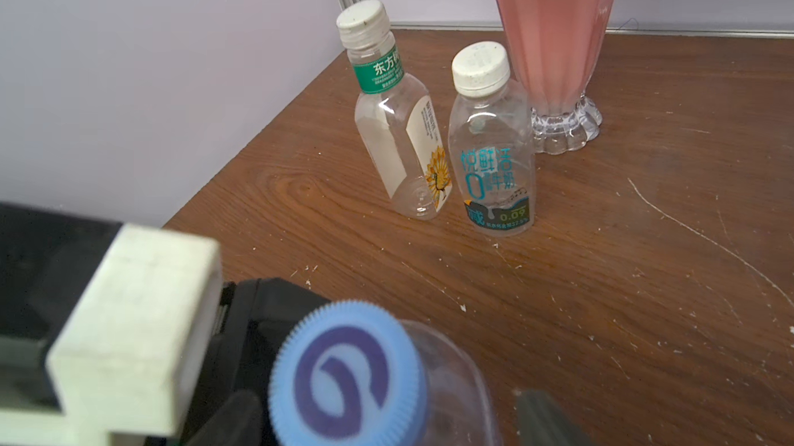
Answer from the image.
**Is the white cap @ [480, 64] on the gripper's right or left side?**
I'd say right.

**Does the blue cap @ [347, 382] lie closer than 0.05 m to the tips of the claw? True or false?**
true

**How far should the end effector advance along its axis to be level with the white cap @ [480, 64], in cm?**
That'd be 23.2 cm.

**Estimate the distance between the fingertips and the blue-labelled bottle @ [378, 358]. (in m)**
I estimate 0.030 m.

